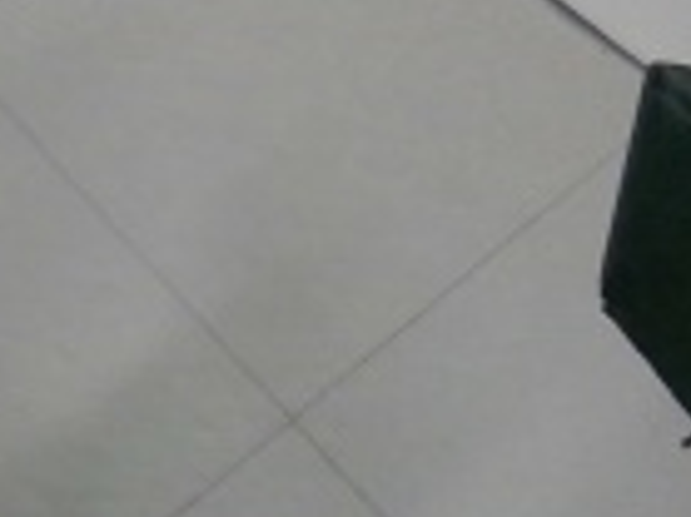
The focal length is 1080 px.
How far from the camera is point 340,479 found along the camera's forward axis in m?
0.16

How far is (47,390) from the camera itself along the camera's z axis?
150 mm

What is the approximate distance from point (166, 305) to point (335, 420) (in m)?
0.03

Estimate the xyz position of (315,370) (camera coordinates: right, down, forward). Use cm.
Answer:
(-0.5, 1.7, 16.4)

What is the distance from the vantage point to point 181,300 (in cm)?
16.3

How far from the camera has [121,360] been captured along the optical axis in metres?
0.16

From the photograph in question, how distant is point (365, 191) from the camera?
18.3 cm

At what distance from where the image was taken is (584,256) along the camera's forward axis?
18.7cm

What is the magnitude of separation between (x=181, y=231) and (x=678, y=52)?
0.346ft

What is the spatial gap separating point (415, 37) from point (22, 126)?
0.247ft

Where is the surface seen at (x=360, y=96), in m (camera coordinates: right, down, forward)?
(0.002, -0.029, 0.194)

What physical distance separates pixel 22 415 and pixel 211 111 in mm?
64

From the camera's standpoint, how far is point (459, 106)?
0.20 metres

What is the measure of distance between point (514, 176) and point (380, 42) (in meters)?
0.04

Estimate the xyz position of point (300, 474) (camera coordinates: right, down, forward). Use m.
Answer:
(-0.007, 0.030, 0.154)

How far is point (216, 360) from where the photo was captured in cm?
16.0

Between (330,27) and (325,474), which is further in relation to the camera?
(330,27)

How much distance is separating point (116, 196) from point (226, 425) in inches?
1.64

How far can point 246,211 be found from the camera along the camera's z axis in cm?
17.5
